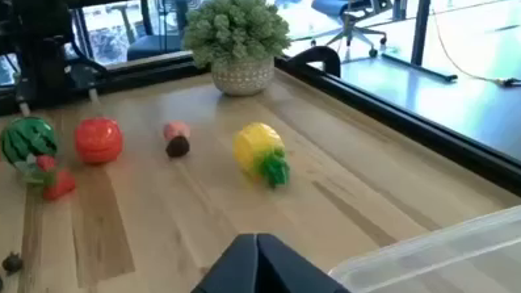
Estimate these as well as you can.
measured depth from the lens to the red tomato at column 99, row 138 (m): 0.474
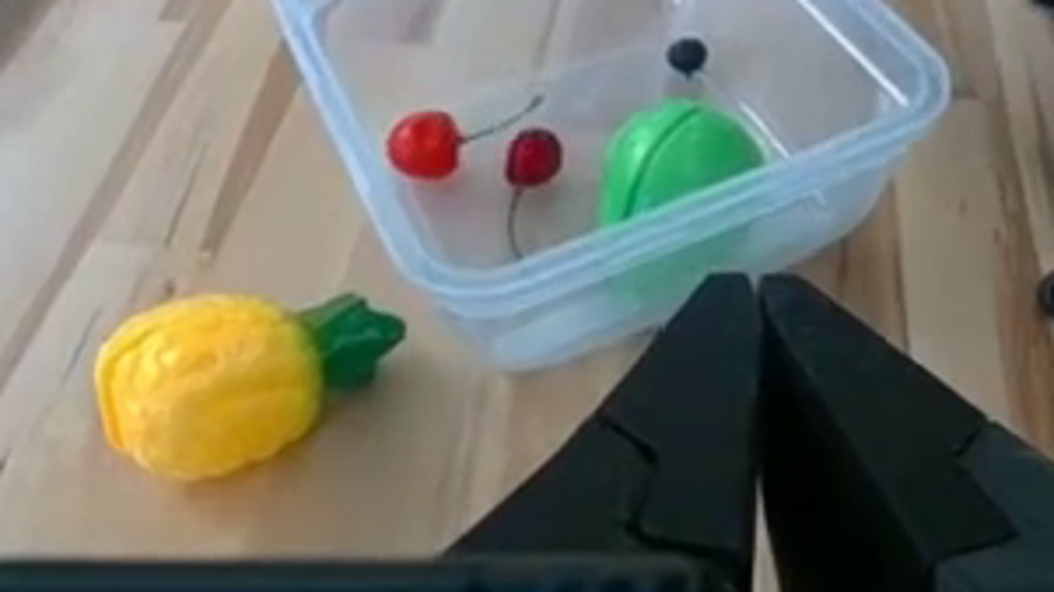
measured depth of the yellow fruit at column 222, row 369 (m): 0.290
